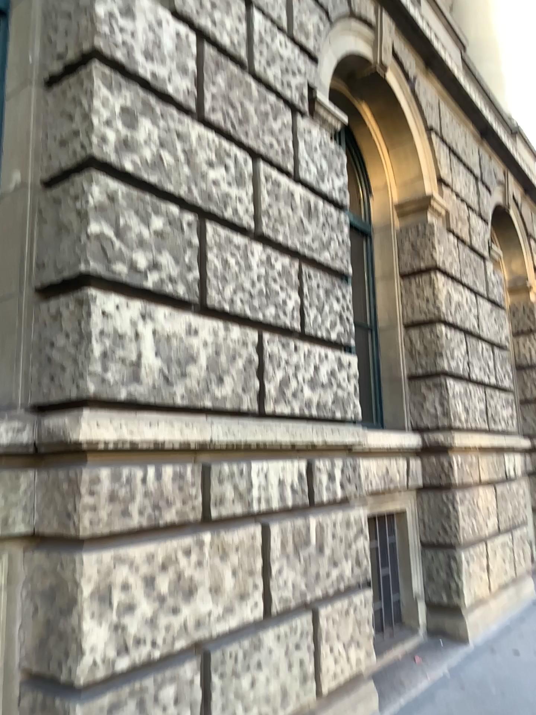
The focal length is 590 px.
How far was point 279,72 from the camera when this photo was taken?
12.6ft

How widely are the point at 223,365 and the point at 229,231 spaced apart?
74 cm

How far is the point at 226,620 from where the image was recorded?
2.77m

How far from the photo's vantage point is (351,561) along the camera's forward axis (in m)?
3.73

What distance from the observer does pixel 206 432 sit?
278cm

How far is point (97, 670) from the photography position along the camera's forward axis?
7.15 feet

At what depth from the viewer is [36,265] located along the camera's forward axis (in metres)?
2.54

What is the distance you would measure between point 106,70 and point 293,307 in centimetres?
163

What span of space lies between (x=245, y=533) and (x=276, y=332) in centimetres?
112

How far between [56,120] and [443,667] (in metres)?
4.44

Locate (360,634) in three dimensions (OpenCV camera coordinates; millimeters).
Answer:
(588, 1789, 3730)

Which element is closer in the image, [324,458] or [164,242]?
[164,242]

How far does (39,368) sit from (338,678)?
2509 mm

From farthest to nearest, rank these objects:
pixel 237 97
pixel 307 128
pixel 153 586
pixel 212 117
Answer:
pixel 307 128, pixel 237 97, pixel 212 117, pixel 153 586

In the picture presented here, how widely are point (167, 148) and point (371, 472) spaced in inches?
121

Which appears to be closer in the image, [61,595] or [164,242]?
[61,595]

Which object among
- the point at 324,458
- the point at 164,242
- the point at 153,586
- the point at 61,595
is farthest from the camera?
the point at 324,458

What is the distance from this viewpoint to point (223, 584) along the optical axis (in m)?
2.78

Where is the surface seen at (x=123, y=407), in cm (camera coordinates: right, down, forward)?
(-59, 24, 243)

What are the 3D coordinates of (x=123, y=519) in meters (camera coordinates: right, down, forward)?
(-0.57, 0.67, 2.34)

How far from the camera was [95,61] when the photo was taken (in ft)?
8.50

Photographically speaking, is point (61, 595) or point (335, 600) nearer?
point (61, 595)

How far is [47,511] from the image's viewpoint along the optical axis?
228 centimetres
